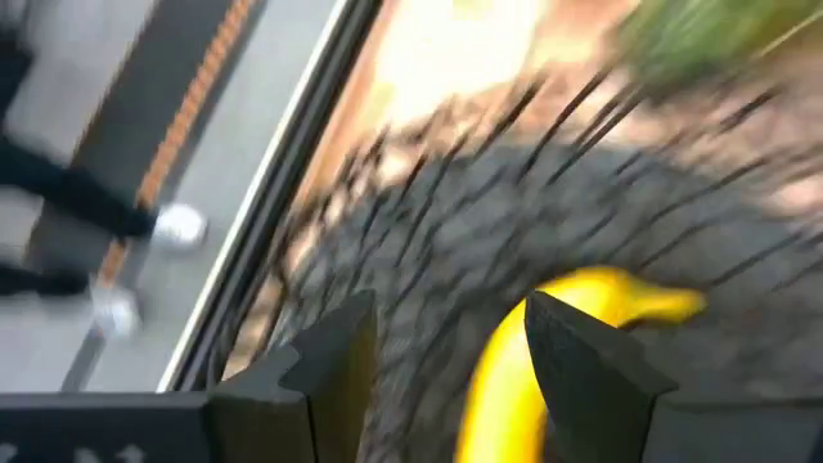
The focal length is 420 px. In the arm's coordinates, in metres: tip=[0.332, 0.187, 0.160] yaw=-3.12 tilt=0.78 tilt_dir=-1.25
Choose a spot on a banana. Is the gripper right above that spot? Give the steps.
Banana: pixel (516, 373)
Going straight down, the gripper lands at: (494, 350)
Error right in the picture ≈ 0.010 m
Error up in the picture ≈ -0.011 m
Picture right, in the arm's axes = (cos(yaw), sin(yaw)) = (cos(-3.12), sin(-3.12)) = (-1.000, -0.022)
Picture up, in the arm's axes = (-sin(yaw), cos(yaw)) = (0.022, -1.000)
Move = error right · picture right + error up · picture up = 0.010 · (-1.000, -0.022) + (-0.011) · (0.022, -1.000) = (-0.010, 0.011) m
New position = tip + move = (0.332, 0.187) + (-0.010, 0.011) = (0.322, 0.198) m
Length of the move = √((-0.010)² + 0.011²) = 0.015 m
Lined up (within 0.02 m)? 0.015 < 0.02, so yes
